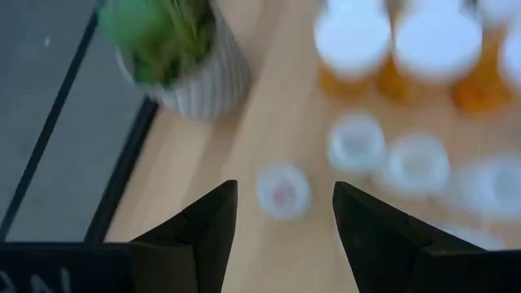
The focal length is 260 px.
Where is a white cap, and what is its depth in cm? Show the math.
Position in the image: (352, 31)
Edge pixels: (316, 43), (390, 43)
Span in the image = 390 − 316 = 74 px
Actual span ≈ 4.3 cm
Distance from the camera = focal length × actual span / span in the image = 260 × 4.3 / 74 = 15.1 cm
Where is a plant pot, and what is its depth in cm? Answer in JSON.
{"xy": [207, 93], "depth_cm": 30.6}
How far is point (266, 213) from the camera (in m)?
0.210
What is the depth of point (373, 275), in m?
0.076
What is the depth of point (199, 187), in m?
0.382
